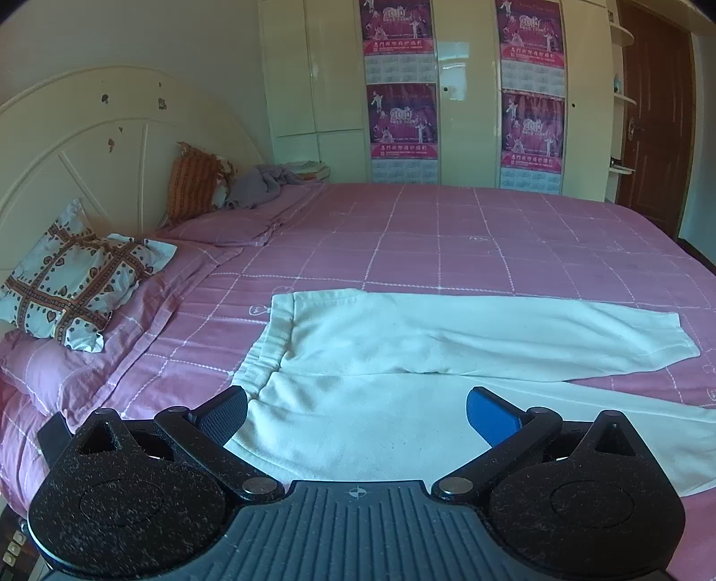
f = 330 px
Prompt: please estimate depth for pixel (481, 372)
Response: 454 mm.

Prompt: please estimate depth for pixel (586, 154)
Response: 1507 mm.

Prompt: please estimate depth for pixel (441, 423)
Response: 400 mm.

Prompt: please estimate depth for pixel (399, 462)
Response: 357 mm.

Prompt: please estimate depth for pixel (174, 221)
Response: 1002 mm.

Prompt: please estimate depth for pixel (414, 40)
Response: 1375 mm.

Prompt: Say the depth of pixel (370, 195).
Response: 1269 mm.

